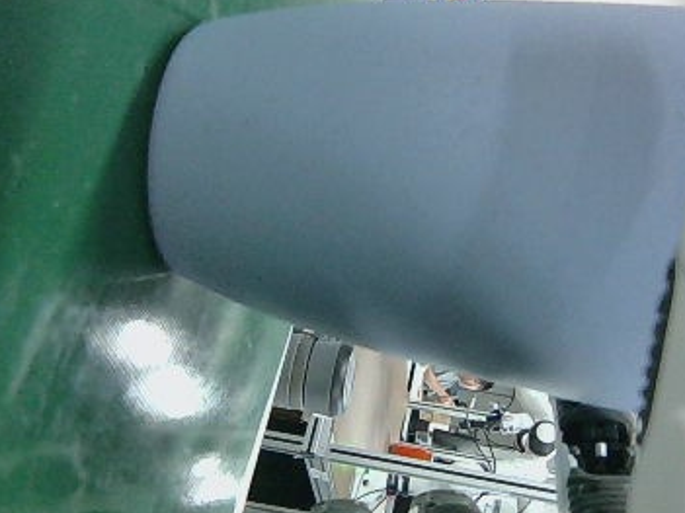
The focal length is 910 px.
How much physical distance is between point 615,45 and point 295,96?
0.148ft

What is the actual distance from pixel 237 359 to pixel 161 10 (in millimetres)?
110

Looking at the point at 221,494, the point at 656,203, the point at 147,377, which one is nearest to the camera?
the point at 656,203

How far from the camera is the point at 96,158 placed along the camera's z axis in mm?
131

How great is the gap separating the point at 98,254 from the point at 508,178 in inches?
2.46

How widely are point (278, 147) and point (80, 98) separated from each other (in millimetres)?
27

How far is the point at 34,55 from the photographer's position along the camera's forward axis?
4.29 inches

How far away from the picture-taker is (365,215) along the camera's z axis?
0.415 feet

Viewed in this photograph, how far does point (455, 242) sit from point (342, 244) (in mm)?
18

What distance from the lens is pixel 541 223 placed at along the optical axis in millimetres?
115

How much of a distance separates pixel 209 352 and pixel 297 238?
3.15 inches

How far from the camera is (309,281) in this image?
0.138 metres

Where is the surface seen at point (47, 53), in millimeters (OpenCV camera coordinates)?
(-35, -24, 112)

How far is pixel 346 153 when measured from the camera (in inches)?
5.00

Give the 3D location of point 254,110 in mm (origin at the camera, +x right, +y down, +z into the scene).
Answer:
(-13, -21, 135)

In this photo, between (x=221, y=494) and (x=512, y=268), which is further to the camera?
(x=221, y=494)

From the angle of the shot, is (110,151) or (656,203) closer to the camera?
(656,203)

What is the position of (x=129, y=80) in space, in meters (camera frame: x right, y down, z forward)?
(-0.031, -0.026, 0.137)

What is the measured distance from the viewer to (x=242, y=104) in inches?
5.37

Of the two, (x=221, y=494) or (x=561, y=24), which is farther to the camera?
(x=221, y=494)

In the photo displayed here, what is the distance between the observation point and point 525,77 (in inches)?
4.67

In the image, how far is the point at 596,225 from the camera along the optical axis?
0.369 ft

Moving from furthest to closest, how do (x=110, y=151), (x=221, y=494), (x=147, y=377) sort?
(x=221, y=494)
(x=147, y=377)
(x=110, y=151)
